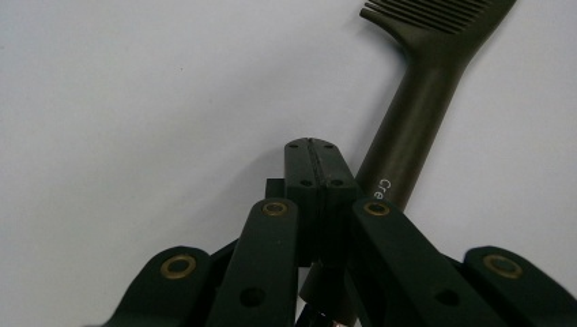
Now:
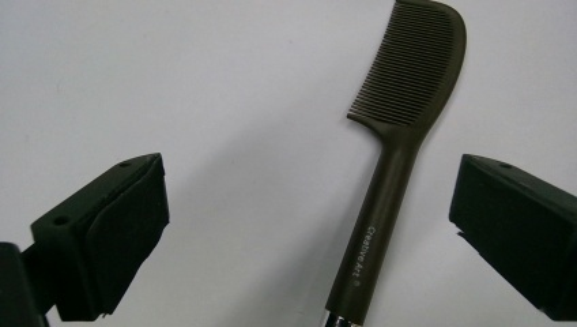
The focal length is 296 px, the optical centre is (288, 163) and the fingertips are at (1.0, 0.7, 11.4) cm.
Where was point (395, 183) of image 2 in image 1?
[426, 117]
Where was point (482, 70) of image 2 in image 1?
out of view
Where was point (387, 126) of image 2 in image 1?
[419, 32]
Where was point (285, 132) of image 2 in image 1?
[265, 31]
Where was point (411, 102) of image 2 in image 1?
[459, 3]
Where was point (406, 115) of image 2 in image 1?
[449, 20]
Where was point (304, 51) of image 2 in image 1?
out of view
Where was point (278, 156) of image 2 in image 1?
[252, 65]
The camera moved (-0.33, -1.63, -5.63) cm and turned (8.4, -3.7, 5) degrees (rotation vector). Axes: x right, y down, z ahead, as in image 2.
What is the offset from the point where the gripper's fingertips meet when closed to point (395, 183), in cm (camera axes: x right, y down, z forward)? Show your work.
Same point in image 1: (426, 117)
Lens distortion: small
Corrected for the turn = (426, 117) rotated by (-8.4, 3.7, -5) degrees = (445, 147)
Disparity in x = 445 − 395 = 50 px
Pixels from centre = 445 − 288 = 157 px
Depth = (focal length × move right − pixels from centre × move ahead) ÷ disparity = (296 × (-0.33) − 157 × (-5.63)) ÷ 50 = (-97.68 − (-883.91)) ÷ 50 = 786.23 ÷ 50 = 15.7 cm
Right of the camera = (x − centre x) × depth ÷ focal length = (395 − 288) × 15.7 ÷ 296 = 5.7 cm
Down from the camera = (y − centre y) × depth ÷ focal length = (183 − 163) × 15.7 ÷ 296 = 1.1 cm
Offset = (right, down, depth) − fingertips = (5.7, 1.1, 15.7) − (1.0, 0.7, 11.4) = (4.7, 0.4, 4.3) cm
Between the fingers? no
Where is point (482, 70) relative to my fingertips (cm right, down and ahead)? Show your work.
Same point in image 1: out of view, so can't triangulate
Depth by eye ≈ 18.7 cm
Right of the camera ≈ 12.4 cm
Down from the camera ≈ -6.0 cm
Offset = (right, down, depth) − fingertips = (12.4, -6.0, 18.7) − (1.0, 0.7, 11.4) = (11.4, -6.7, 7.3) cm
Between the fingers? no
